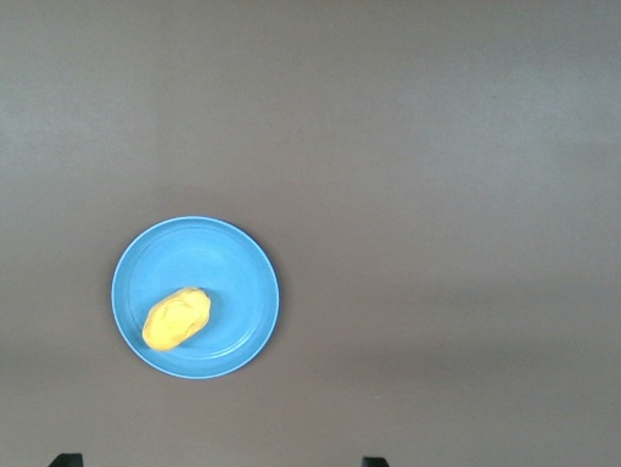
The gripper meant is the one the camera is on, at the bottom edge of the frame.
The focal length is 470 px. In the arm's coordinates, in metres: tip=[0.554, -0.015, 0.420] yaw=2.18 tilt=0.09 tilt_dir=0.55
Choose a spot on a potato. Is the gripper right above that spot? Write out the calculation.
Potato: pixel (178, 317)
Where the gripper would land: (248, 274)
Error right in the picture ≈ -0.078 m
Error up in the picture ≈ -0.041 m
Picture right, in the arm's axes = (cos(yaw), sin(yaw)) = (cos(2.18), sin(2.18)) = (-0.572, 0.820)
Picture up, in the arm's axes = (-sin(yaw), cos(yaw)) = (-0.820, -0.572)
Move = error right × picture right + error up × picture up = -0.078 × (-0.572, 0.820) + (-0.041) × (-0.820, -0.572) = (0.078, -0.041) m
Target = tip + move = (0.554, -0.015) + (0.078, -0.041) = (0.632, -0.056) m
Distance to move = √(0.078² + (-0.041)²) = 0.088 m
Lined up (within 0.02 m)? 0.088 ≥ 0.02, so no
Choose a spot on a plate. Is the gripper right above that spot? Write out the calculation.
Plate: pixel (191, 250)
Where the gripper would land: (248, 274)
Error right in the picture ≈ -0.067 m
Error up in the picture ≈ 0.030 m
Picture right, in the arm's axes = (cos(yaw), sin(yaw)) = (cos(2.18), sin(2.18)) = (-0.572, 0.820)
Picture up, in the arm's axes = (-sin(yaw), cos(yaw)) = (-0.820, -0.572)
Move = error right × picture right + error up × picture up = -0.067 × (-0.572, 0.820) + 0.030 × (-0.820, -0.572) = (0.014, -0.072) m
Target = tip + move = (0.554, -0.015) + (0.014, -0.072) = (0.568, -0.087) m
Distance to move = √(0.014² + (-0.072)²) = 0.073 m
Lined up (within 0.02 m)? 0.073 ≥ 0.02, so no
